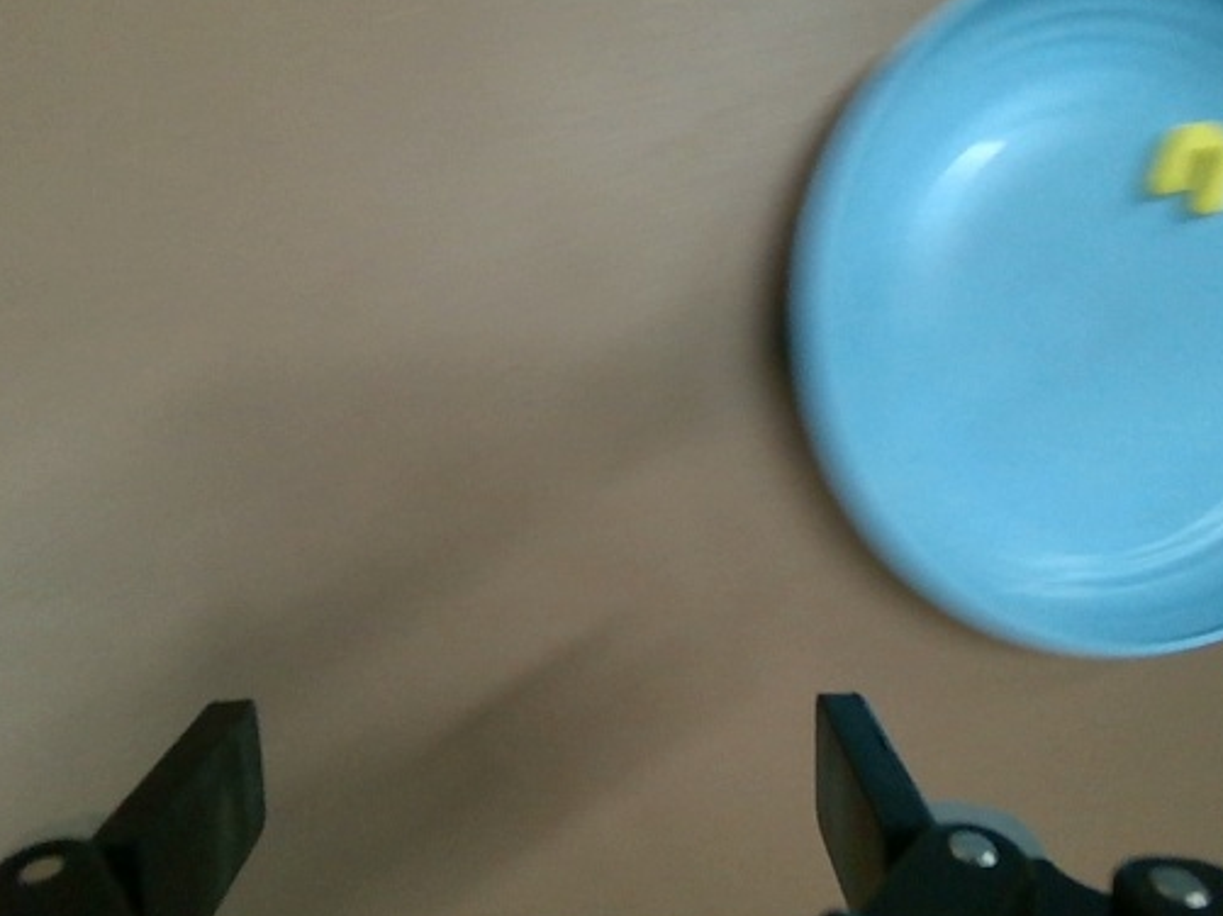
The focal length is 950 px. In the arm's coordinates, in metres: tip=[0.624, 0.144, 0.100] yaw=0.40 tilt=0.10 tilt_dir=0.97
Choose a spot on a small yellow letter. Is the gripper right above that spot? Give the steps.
Small yellow letter: at (1199, 166)
Where the gripper would land: (530, 555)
Error right in the image ≈ 0.195 m
Error up in the image ≈ 0.109 m
Image right, in the arm's axes = (cos(yaw), sin(yaw)) = (cos(0.40), sin(0.40)) = (0.921, 0.389)
Image up, in the arm's axes = (-sin(yaw), cos(yaw)) = (-0.389, 0.921)
Move = error right × image right + error up × image up = 0.195 × (0.921, 0.389) + 0.109 × (-0.389, 0.921) = (0.137, 0.176) m
New position = tip + move = (0.624, 0.144) + (0.137, 0.176) = (0.761, 0.320) m
Length of the move = √(0.137² + 0.176²) = 0.223 m
Lined up (within 0.02 m)? 0.223 ≥ 0.02, so no
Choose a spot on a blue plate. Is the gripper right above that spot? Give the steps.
Blue plate: at (1036, 412)
Where the gripper would land: (530, 555)
Error right in the image ≈ 0.148 m
Error up in the image ≈ 0.037 m
Image right, in the arm's axes = (cos(yaw), sin(yaw)) = (cos(0.40), sin(0.40)) = (0.921, 0.389)
Image up, in the arm's axes = (-sin(yaw), cos(yaw)) = (-0.389, 0.921)
Move = error right × image right + error up × image up = 0.148 × (0.921, 0.389) + 0.037 × (-0.389, 0.921) = (0.122, 0.092) m
New position = tip + move = (0.624, 0.144) + (0.122, 0.092) = (0.746, 0.236) m
Length of the move = √(0.122² + 0.092²) = 0.153 m
Lined up (within 0.02 m)? 0.153 ≥ 0.02, so no
